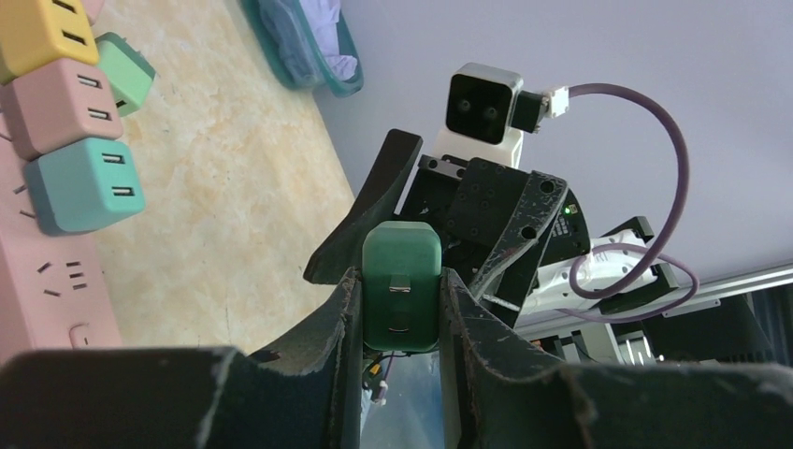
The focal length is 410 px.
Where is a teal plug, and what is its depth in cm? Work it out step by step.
Pixel: (83, 182)
Edges: (71, 144), (97, 230)
Apparent span = √((97 − 71)² + (230 − 144)²) = 90 px
Physical span ≈ 4.5 cm
Depth = focal length × physical span ÷ apparent span = 410 × 4.5 ÷ 90 = 20.5 cm
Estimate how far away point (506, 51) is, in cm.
72.4
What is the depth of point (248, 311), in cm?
38.7
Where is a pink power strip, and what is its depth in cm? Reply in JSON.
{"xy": [56, 309], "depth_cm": 20.4}
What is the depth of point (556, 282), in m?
0.40
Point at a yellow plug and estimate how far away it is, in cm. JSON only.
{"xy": [45, 27], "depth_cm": 20.1}
